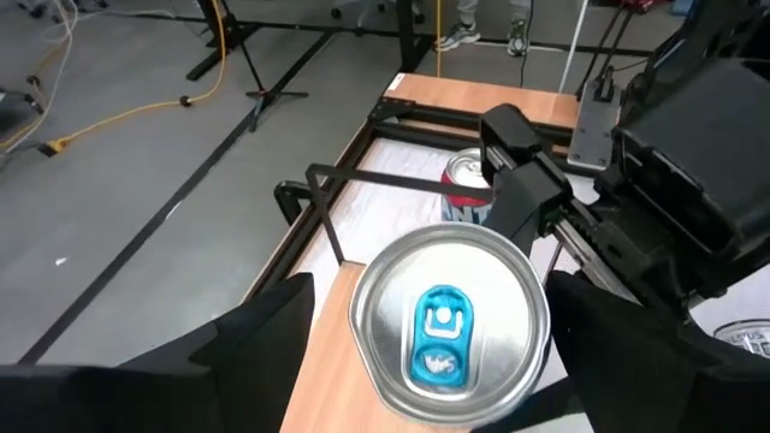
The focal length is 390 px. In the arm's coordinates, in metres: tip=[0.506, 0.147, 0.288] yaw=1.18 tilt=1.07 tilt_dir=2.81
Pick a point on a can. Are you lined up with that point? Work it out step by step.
Can: pixel (450, 318)
Going straight down, the gripper lands at: (424, 288)
Error right in the picture ≈ 0.006 m
Error up in the picture ≈ -0.013 m
Picture right, in the arm's axes = (cos(yaw), sin(yaw)) = (cos(1.18), sin(1.18)) = (0.381, 0.925)
Picture up, in the arm's axes = (-sin(yaw), cos(yaw)) = (-0.925, 0.381)
Move = error right * picture right + error up * picture up = 0.006 * (0.381, 0.925) + (-0.013) * (-0.925, 0.381) = (0.014, 0.001) m
Target = tip + move = (0.506, 0.147) + (0.014, 0.001) = (0.520, 0.148) m
Distance to move = sqrt(0.014^2 + 0.001^2) = 0.014 m
Lined up (within 0.02 m)? 0.014 < 0.02, so yes
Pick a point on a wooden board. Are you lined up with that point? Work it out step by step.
Wooden board: pixel (335, 407)
Going straight down, the gripper lands at: (424, 288)
Error right in the picture ≈ -0.083 m
Error up in the picture ≈ 0.038 m, after correcting for the viewing angle (in raw pixels, the point is below the landing spot)
Picture right, in the arm's axes = (cos(yaw), sin(yaw)) = (cos(1.18), sin(1.18)) = (0.381, 0.925)
Picture up, in the arm's axes = (-sin(yaw), cos(yaw)) = (-0.925, 0.381)
Move = error right * picture right + error up * picture up = -0.083 * (0.381, 0.925) + 0.038 * (-0.925, 0.381) = (-0.067, -0.062) m
Target = tip + move = (0.506, 0.147) + (-0.067, -0.062) = (0.439, 0.085) m
Distance to move = sqrt((-0.067)^2 + (-0.062)^2) = 0.091 m
Lined up (within 0.02 m)? 0.091 >= 0.02, so no
